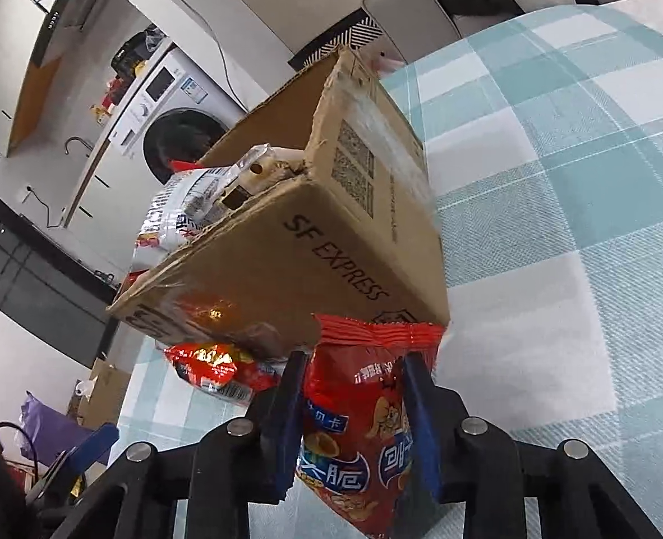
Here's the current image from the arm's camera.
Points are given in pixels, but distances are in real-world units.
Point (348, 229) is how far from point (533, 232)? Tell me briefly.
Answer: I get 10.6 cm.
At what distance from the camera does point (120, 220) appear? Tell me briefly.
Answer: Maybe 198.7 cm.
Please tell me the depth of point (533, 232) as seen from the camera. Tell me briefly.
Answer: About 15.2 cm from the camera.
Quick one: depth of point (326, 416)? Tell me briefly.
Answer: It's 9.9 cm away.
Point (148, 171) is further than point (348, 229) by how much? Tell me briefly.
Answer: Estimated 153.2 cm.
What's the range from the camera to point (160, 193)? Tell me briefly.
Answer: Close to 19.7 cm.
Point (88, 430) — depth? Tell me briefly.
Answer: I'd estimate 109.3 cm.
